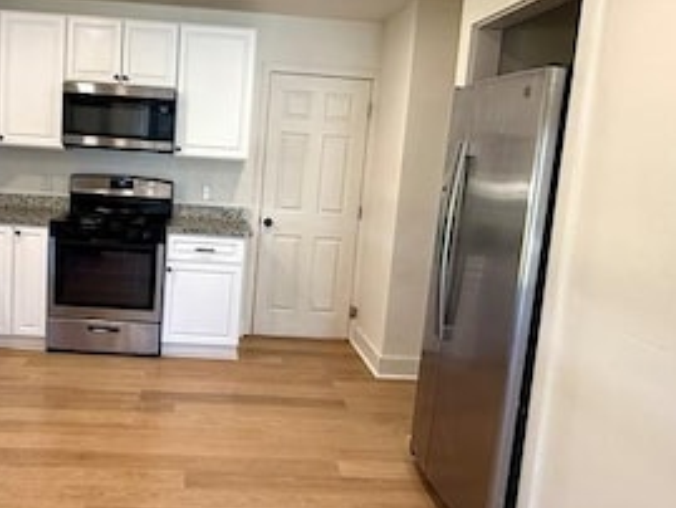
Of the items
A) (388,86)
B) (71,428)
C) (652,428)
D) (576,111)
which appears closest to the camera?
(652,428)

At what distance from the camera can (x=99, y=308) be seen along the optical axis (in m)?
3.99

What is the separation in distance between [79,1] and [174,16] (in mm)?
694

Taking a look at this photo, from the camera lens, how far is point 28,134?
3.97 m

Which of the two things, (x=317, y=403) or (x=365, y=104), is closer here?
(x=317, y=403)

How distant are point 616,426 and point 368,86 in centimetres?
347

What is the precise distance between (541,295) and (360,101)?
2918mm

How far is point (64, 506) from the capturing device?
2.31m

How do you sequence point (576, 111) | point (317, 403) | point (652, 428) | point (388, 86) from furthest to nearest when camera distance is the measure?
point (388, 86)
point (317, 403)
point (576, 111)
point (652, 428)

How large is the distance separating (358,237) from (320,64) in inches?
54.2

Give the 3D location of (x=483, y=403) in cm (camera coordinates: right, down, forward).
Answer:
(51, 55, 244)

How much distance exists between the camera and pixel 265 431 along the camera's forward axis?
3.26 m

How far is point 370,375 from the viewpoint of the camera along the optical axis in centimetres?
434

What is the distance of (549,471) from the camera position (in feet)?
7.22

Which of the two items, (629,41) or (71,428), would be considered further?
(71,428)

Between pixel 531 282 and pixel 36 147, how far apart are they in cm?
346

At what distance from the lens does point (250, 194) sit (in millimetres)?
4729

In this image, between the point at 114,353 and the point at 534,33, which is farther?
the point at 114,353

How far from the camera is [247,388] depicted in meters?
3.82

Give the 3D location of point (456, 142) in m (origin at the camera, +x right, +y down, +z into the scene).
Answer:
(0.47, -0.49, 2.74)

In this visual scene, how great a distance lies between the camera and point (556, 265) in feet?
7.24

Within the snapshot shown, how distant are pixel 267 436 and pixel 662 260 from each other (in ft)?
6.89

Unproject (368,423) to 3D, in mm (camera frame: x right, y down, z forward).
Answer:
(125, 941, 3543)
